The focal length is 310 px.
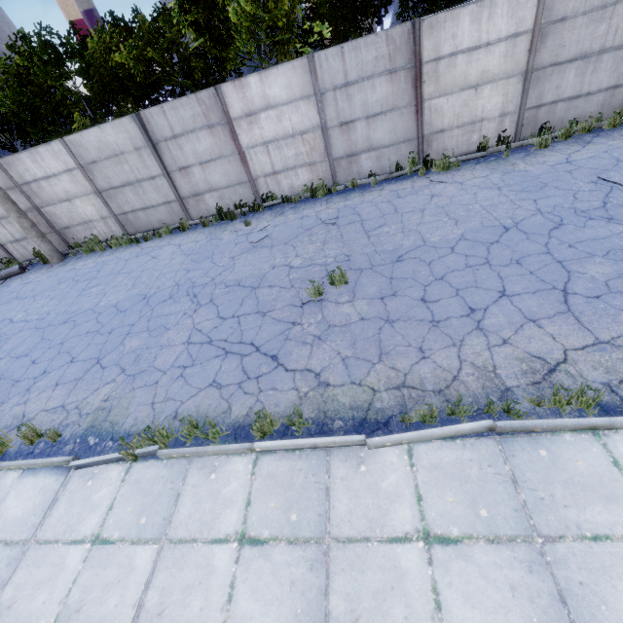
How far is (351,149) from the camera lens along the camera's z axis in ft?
33.7

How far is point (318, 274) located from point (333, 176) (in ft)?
17.5

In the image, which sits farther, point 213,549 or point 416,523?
point 213,549

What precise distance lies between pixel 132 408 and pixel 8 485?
202 centimetres

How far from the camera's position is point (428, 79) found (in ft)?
29.0

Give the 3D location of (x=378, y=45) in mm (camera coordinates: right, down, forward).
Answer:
(1826, -7292, 8531)

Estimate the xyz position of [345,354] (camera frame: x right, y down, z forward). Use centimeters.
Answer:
(56, 72, 515)

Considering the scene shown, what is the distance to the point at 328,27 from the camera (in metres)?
11.5

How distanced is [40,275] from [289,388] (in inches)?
497

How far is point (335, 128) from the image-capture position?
9906 millimetres

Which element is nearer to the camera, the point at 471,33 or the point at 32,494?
the point at 32,494

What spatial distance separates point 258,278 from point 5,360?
22.1 ft

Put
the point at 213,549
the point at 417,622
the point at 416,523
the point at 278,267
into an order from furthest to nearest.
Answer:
the point at 278,267
the point at 213,549
the point at 416,523
the point at 417,622

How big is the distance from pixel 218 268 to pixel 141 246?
192 inches

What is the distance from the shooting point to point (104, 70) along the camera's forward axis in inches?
443

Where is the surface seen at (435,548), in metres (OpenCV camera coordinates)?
(1.21, 2.30, 3.03)

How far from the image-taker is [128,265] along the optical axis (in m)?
10.5

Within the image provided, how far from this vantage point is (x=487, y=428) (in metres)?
3.66

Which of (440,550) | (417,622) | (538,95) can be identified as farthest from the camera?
(538,95)

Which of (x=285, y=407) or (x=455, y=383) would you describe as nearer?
(x=455, y=383)

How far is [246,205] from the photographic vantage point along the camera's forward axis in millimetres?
11516

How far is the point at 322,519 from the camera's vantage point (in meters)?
3.46

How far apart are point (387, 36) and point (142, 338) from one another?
10041mm
